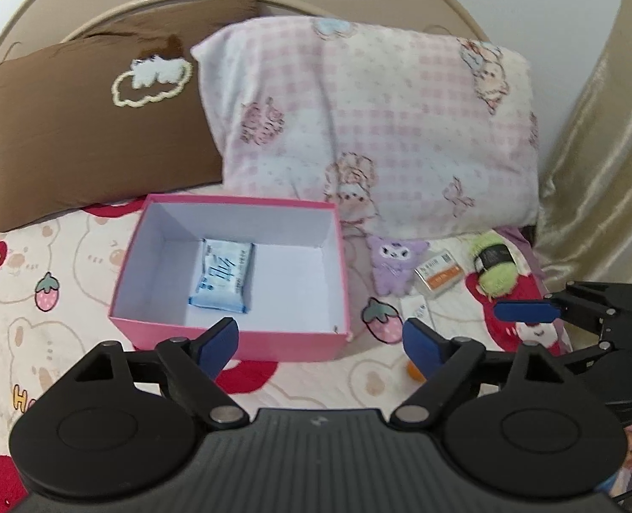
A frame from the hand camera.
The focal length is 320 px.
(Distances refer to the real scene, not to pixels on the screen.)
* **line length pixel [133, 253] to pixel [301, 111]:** 31.9 cm
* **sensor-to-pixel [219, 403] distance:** 6.3 cm
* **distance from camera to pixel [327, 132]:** 46.3 cm
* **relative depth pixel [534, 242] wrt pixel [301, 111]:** 42.5 cm
